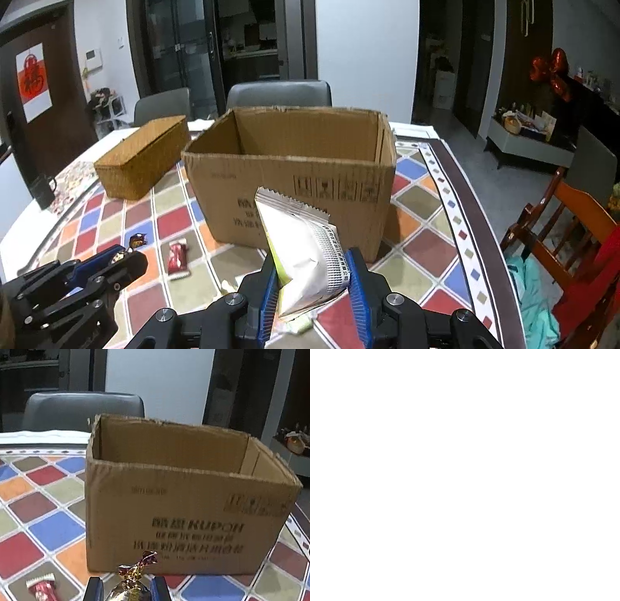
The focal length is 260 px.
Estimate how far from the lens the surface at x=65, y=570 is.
~11.1in
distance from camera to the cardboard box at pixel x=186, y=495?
~9.4in
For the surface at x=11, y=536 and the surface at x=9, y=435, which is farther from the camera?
The surface at x=9, y=435
